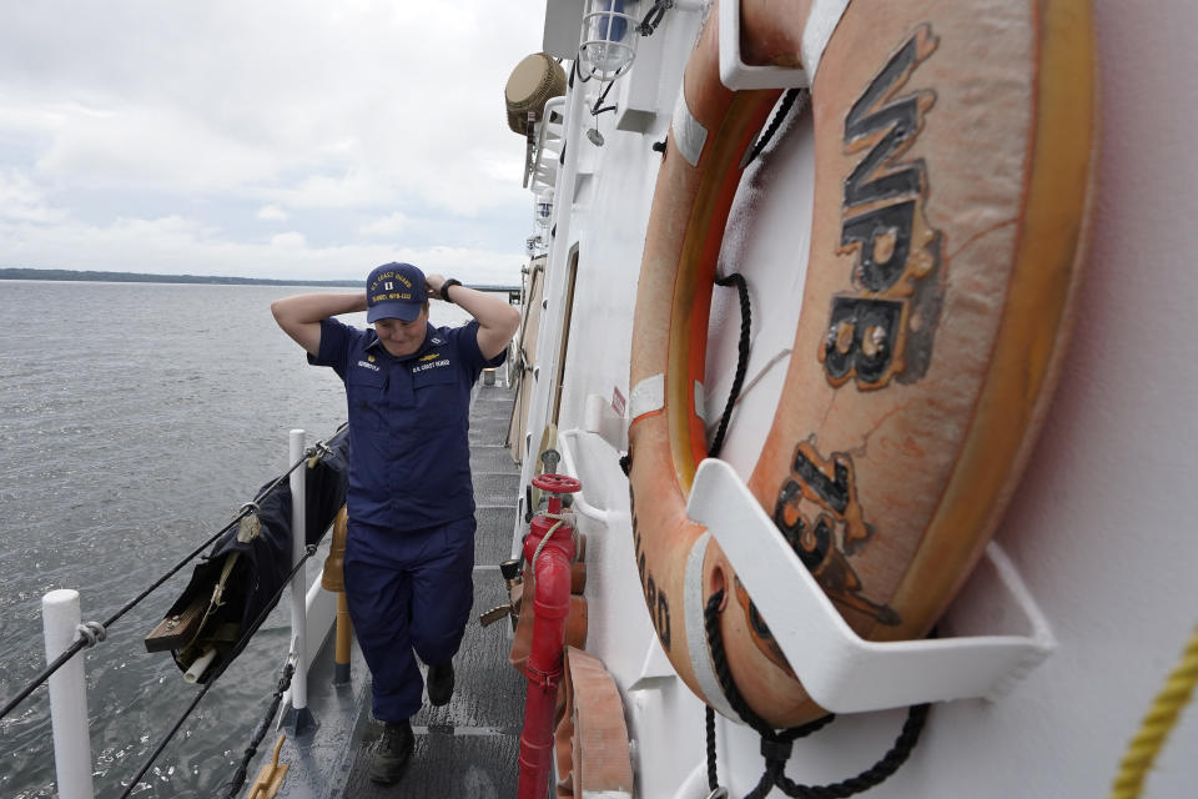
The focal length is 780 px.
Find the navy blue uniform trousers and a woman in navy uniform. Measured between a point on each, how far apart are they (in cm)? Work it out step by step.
Navy blue uniform trousers: at (407, 604), depth ~ 256.1 cm
Woman in navy uniform: at (406, 477), depth ~ 242.5 cm
Gap across the image ~ 43.3 cm
Depth gap = 256.1 - 242.5 = 13.6 cm
Straight-line distance = sqrt(gap across the image**2 + depth gap**2) = sqrt(43.3**2 + 13.6**2) = 45.4 cm
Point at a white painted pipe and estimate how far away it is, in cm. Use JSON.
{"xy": [298, 577], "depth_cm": 261.3}
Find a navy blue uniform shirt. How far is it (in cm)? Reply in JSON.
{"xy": [406, 423], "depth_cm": 241.9}
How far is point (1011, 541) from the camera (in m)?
0.931
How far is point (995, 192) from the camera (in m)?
0.821
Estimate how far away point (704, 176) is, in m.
1.438
